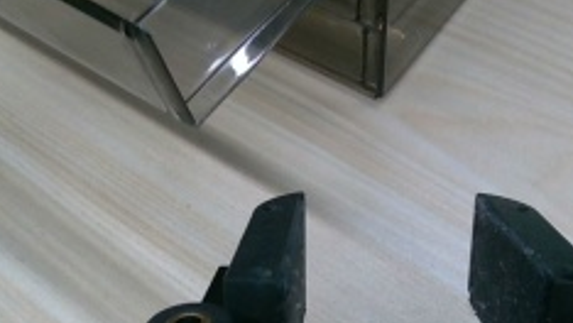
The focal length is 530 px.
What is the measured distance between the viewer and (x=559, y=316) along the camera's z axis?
0.067m

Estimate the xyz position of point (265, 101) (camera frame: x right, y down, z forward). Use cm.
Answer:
(-0.8, -2.4, 22.1)

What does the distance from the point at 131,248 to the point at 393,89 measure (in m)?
0.118

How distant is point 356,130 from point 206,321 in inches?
5.79

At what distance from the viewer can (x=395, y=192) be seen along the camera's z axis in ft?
0.622

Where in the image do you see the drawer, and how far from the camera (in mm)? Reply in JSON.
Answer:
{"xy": [157, 20], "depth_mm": 108}

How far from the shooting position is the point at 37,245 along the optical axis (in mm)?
194

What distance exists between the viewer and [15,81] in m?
0.242

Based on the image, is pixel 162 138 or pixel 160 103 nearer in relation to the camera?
pixel 160 103

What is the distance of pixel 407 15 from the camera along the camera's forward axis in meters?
0.196

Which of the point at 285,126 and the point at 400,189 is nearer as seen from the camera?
the point at 400,189

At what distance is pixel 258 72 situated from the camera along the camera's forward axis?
9.09 inches

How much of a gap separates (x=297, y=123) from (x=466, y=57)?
0.079m

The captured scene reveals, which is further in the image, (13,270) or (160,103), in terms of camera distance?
(13,270)

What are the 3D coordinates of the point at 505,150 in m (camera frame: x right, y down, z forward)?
(0.083, -0.004, 0.195)

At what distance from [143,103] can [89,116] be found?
22mm

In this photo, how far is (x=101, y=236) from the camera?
0.633ft

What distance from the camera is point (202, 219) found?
193mm
